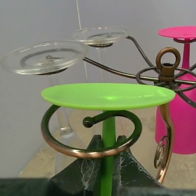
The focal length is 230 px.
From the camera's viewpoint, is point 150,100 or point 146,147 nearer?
point 150,100

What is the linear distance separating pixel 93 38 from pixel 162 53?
0.108 meters

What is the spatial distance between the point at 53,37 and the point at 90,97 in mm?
613

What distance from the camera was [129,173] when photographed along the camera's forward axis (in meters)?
0.083

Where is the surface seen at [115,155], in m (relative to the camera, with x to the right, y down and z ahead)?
(0.008, 0.027, 0.105)

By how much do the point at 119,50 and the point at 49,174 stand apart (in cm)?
49.1

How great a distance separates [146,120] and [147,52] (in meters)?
0.248

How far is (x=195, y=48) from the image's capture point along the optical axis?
0.722 m

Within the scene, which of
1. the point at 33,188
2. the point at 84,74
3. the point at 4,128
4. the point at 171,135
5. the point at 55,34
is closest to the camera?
the point at 33,188

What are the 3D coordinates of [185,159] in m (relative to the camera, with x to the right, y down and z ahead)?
(0.220, 0.154, 0.538)

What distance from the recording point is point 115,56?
84.2cm

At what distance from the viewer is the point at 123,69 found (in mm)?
853

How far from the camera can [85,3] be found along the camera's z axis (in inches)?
31.26

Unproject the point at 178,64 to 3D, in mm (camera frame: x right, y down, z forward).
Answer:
(71, -29, 192)

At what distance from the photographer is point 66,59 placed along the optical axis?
20.1 cm

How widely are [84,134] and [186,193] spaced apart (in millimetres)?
655

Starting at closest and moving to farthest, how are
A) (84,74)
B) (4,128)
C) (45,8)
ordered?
(4,128) < (45,8) < (84,74)

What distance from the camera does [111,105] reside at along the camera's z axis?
0.329 ft

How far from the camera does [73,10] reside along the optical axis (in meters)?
0.787

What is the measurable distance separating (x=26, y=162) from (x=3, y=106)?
0.169 metres

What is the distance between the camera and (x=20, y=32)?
55.6 cm
